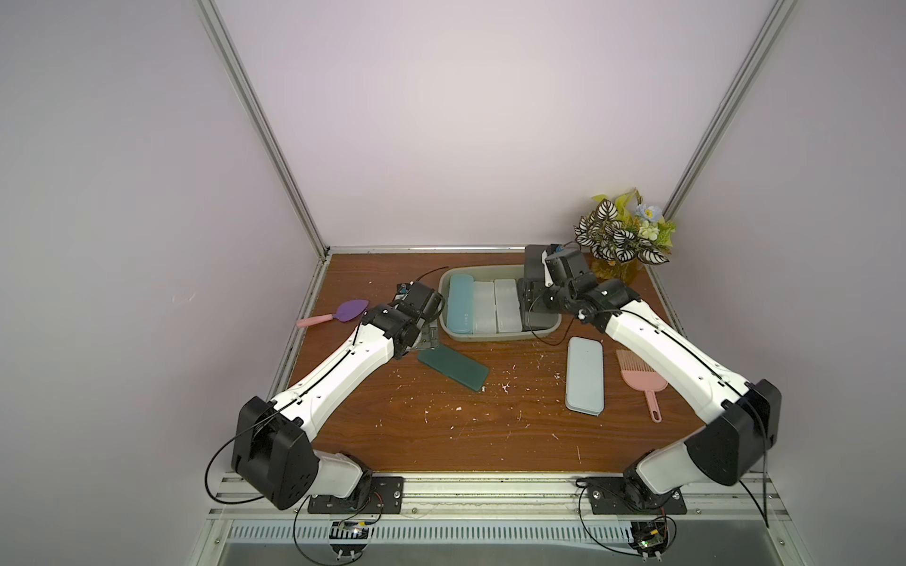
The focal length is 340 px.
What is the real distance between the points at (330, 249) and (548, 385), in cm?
90.6
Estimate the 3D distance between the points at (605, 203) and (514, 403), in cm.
59.3
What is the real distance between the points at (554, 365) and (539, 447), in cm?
22.7
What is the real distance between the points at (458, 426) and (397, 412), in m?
0.16
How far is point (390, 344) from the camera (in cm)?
54.3
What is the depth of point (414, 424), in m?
0.86
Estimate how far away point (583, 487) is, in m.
0.76
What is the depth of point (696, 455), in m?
0.47
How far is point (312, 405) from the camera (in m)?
0.44
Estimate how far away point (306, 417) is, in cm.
42.7
